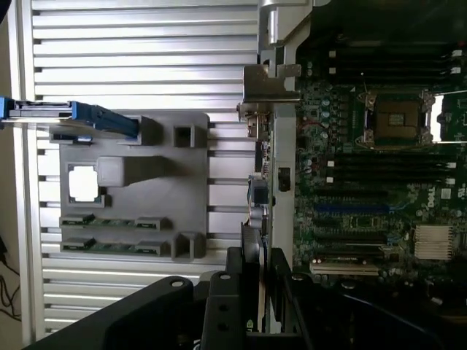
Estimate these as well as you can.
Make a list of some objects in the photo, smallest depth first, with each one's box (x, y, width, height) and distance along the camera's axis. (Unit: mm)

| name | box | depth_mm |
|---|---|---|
| grey plastic block | [97, 156, 69, 31] | 267 |
| computer motherboard | [293, 36, 174, 248] | 368 |
| grey plastic block | [171, 232, 36, 28] | 375 |
| grey plastic block | [49, 133, 44, 13] | 376 |
| grey plastic block | [173, 125, 34, 23] | 382 |
| grey plastic block | [135, 241, 36, 15] | 391 |
| grey plastic block | [135, 217, 28, 13] | 391 |
| grey plastic block | [117, 116, 46, 30] | 395 |
| grey plastic block | [60, 214, 35, 11] | 397 |
| grey plastic block | [61, 237, 35, 13] | 399 |
| grey plastic block | [66, 163, 44, 45] | 402 |

